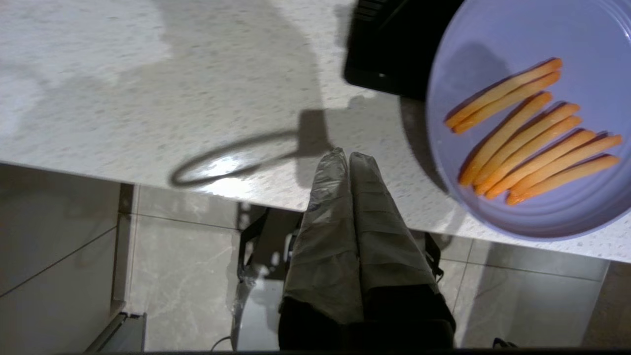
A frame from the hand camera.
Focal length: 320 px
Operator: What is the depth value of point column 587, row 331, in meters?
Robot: 1.225 meters
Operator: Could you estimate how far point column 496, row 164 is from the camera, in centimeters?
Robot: 24.7 centimeters
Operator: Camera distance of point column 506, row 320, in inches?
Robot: 47.5 inches
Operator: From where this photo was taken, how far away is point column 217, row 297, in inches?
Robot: 47.6 inches
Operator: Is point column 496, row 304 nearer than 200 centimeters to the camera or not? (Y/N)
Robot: Y
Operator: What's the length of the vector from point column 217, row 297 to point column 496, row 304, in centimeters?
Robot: 104.5 centimeters
